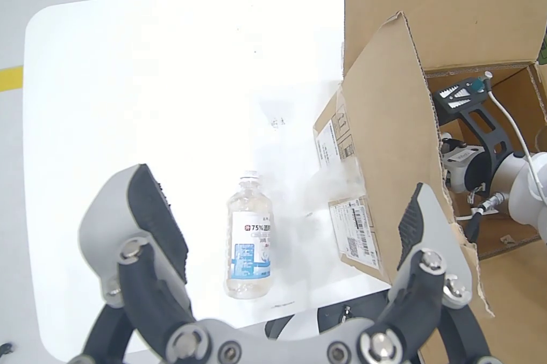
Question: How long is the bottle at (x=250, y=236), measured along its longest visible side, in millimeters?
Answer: 184 millimetres

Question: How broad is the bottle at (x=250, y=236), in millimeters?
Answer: 62 millimetres

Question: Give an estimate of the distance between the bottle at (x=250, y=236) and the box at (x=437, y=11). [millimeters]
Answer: 358 millimetres

